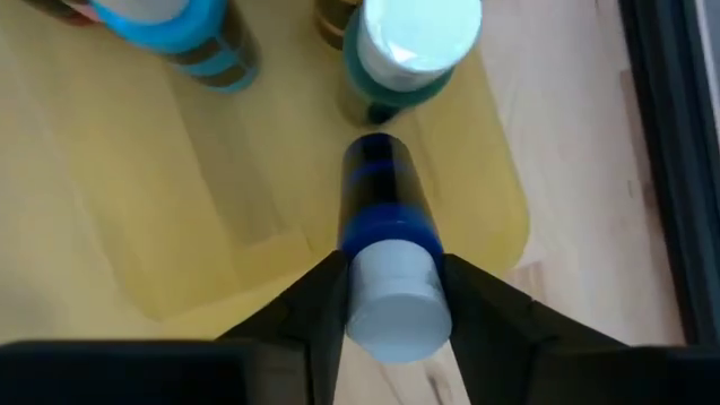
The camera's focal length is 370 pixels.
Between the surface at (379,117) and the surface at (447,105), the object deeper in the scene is the surface at (447,105).
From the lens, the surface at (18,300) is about 17.8 cm away.
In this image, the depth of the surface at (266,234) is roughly 18.5 cm.
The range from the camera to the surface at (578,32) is 18.8 cm.
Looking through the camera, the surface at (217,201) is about 18.1 cm away.
